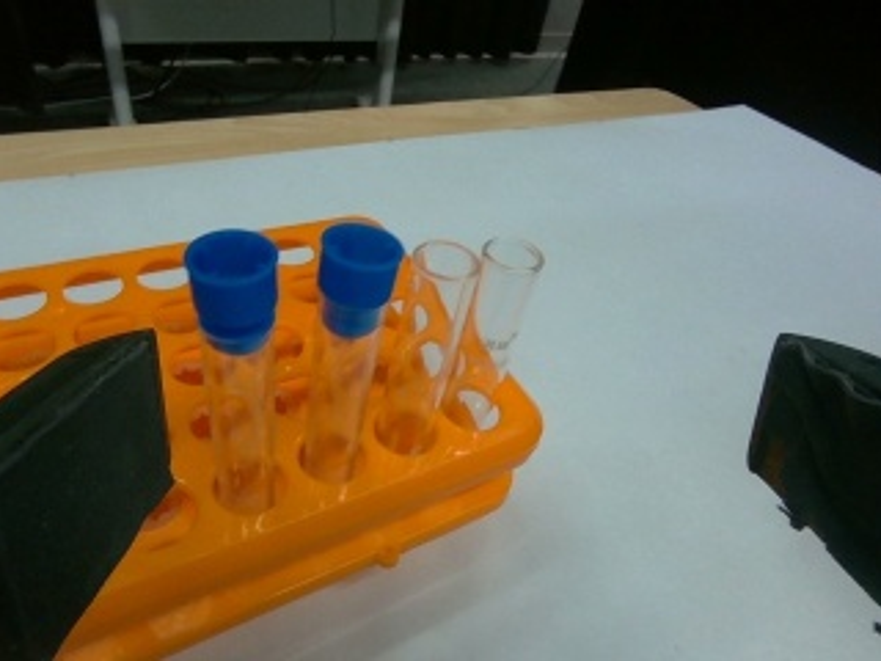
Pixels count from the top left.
**Question:** From end to end, how long is the blue cap at 229,257? Use millimeters. No need to be exact. Reply in plain English.
**Answer:** Approximately 23 mm.

**Question:** Can I get the width of the blue cap at 229,257? Use millimeters. No need to be exact. Reply in plain English.
**Answer:** About 14 mm.

**Question:** Depth reading at the blue cap at 229,257? Use millimeters. No need to be exact. Reply in plain English.
**Answer:** The depth is 108 mm.

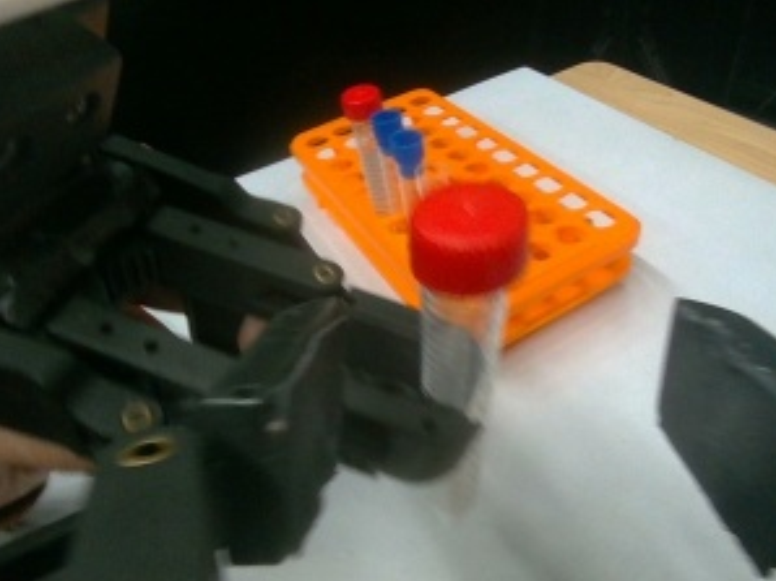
**Question:** Can I get the width of the red cap at 470,222? Use millimeters. No need to be exact. Reply in plain English.
**Answer:** About 20 mm.

**Question:** Depth reading at the red cap at 470,222? Use millimeters. No need to be exact. Reply in plain English.
**Answer:** The depth is 94 mm.

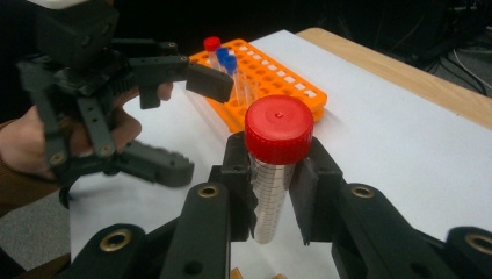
**Question:** Depth reading at the red cap at 279,122? Use millimeters. No need to be exact. Reply in plain English.
**Answer:** The depth is 79 mm.

